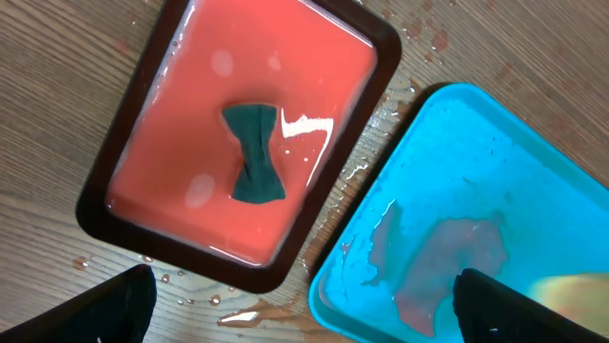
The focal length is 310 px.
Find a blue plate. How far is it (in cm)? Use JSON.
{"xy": [481, 201], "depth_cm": 35.9}
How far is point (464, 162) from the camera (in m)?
0.34
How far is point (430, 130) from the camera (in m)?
0.33
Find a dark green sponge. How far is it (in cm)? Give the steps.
Position in the image: (250, 118)
Endpoints: (248, 105), (259, 203)
Span in the image = sqrt((259 - 248)^2 + (203 - 105)^2) = 99 px
Real span ≈ 8.8 cm
Distance = focal length * real span / span in the image = 310 * 8.8 / 99 = 27.6 cm
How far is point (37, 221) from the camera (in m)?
0.28
